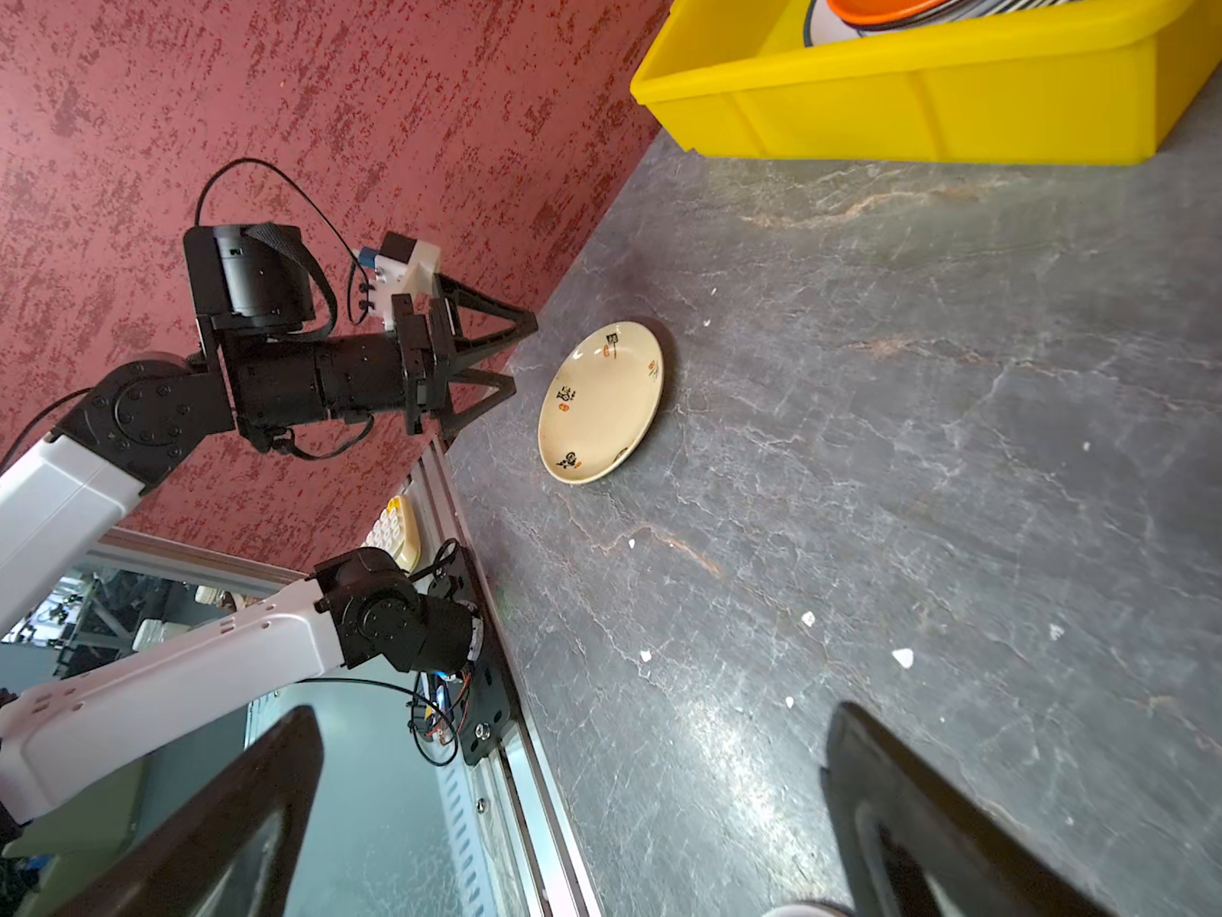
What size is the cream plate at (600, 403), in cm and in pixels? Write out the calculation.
Actual size: about 15.1 cm
Edge pixels: (557, 478), (645, 327)
Size in the image = sqrt((645 - 557)^2 + (478 - 327)^2) = 175 px
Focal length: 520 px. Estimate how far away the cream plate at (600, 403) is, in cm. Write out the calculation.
Distance from the camera = focal length * actual size / size in the image = 520 * 15.1 / 175 = 44.9 cm
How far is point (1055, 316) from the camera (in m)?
0.259
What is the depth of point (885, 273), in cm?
33.3
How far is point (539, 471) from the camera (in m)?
0.526
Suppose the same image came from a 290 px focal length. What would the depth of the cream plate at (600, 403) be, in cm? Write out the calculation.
Distance from the camera = focal length * actual size / size in the image = 290 * 15.1 / 175 = 25.0 cm
